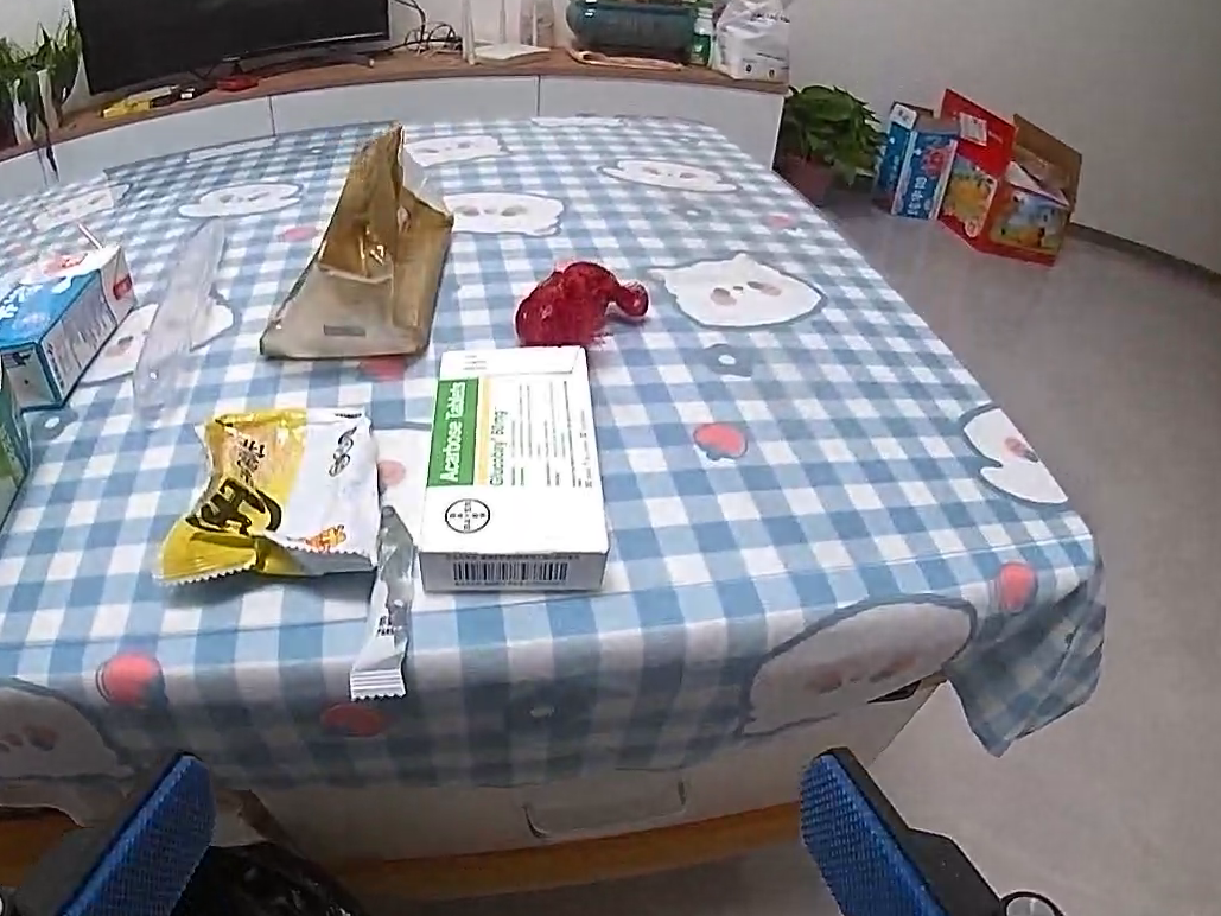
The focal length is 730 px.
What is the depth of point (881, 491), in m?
0.285
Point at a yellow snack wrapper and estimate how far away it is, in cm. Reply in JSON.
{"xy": [288, 503], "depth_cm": 26.5}
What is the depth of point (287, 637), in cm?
23.4
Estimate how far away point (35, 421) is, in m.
0.315
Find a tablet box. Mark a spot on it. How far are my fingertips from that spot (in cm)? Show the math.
Where the fingertips would meet: at (520, 757), depth ≈ 12.9 cm
Tablet box: at (512, 493), depth ≈ 24.8 cm
Forward = object depth − fingertip depth = 24.8 − 12.9 = 11.9 cm
Right of the fingertips ≈ -0.2 cm
Down from the fingertips ≈ -5.8 cm
Total distance = √(forward² + right² + down²) = √(11.9² + (-0.2)² + (-5.8)²) = 13.2 cm
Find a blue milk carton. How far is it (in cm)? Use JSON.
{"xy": [921, 144], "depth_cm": 156.2}
